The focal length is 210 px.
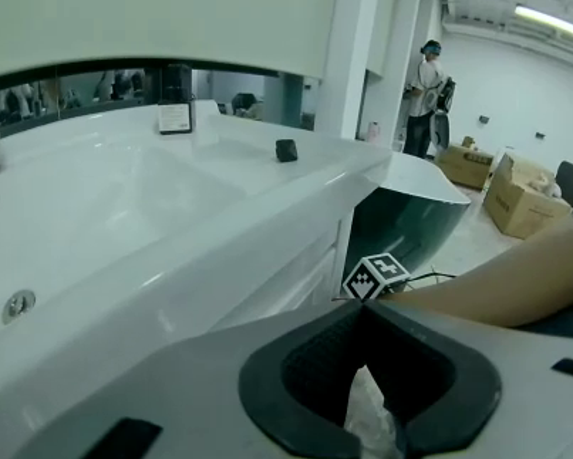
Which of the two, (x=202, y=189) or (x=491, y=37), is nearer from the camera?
(x=202, y=189)

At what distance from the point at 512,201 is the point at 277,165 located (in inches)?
84.56

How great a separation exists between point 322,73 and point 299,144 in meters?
0.980

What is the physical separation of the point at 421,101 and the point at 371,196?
78.93 inches

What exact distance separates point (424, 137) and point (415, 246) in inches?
78.47

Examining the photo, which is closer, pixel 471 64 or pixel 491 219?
pixel 491 219

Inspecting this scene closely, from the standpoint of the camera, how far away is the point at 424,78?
1.479 metres

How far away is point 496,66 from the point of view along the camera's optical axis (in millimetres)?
1631

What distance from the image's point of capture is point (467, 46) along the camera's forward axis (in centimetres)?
177.8

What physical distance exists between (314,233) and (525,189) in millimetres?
2101

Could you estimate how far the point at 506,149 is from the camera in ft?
6.916

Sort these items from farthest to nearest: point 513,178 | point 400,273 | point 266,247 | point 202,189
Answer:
point 513,178, point 400,273, point 202,189, point 266,247

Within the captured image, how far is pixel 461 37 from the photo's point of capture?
1762 mm

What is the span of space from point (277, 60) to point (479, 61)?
3.567 metres

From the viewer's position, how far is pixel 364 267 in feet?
1.101

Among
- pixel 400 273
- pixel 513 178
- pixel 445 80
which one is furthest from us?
pixel 445 80

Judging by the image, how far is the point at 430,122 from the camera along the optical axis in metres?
1.695

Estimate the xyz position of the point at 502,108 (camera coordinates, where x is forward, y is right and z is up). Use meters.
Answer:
(1.894, 3.269, 1.878)

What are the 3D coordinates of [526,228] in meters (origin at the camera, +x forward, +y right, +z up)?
(1.130, 2.046, -0.075)

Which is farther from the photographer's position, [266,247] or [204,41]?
[204,41]

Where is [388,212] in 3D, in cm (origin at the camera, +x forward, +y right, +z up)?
(47.9, 24.5, 3.8)

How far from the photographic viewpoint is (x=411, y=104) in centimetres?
173.1

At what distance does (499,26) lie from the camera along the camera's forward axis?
1.231m
